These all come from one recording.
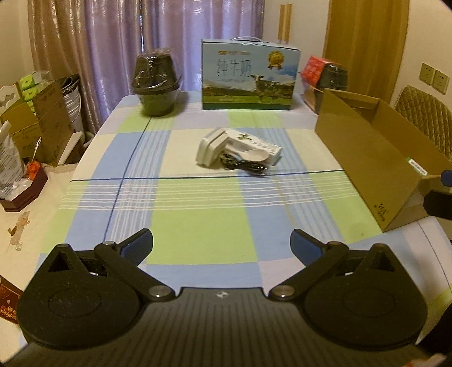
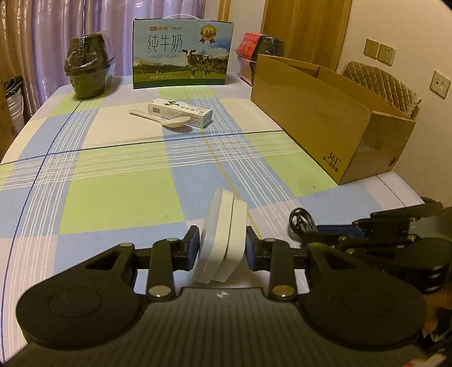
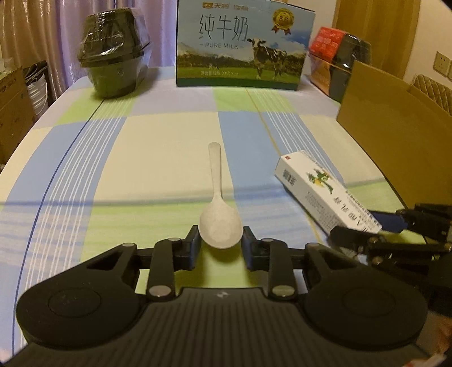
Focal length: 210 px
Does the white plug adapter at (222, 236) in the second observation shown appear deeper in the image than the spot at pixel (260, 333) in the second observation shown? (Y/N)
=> Y
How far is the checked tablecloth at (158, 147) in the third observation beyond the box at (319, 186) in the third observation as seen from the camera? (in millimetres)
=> ~67 mm
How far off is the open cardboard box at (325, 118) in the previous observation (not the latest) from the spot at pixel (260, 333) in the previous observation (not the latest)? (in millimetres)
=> ~326 mm
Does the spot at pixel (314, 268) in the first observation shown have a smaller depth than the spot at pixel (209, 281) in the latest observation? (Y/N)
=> Y
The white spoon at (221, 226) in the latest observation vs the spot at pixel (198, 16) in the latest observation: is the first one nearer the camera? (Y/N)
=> Y
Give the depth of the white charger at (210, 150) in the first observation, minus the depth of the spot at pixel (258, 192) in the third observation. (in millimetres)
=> 148 mm
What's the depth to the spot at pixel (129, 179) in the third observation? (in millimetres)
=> ~208 mm
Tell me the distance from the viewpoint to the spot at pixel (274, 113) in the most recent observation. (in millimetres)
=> ~342 mm
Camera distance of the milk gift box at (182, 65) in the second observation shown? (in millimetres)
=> ~511 mm
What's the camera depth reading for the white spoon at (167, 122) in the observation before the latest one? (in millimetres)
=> ~353 mm
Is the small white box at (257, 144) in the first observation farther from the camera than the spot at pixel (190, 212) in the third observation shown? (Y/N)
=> Y
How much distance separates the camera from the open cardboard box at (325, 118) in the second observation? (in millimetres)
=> ~296 mm
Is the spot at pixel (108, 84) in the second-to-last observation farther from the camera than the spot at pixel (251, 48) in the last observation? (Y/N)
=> Y
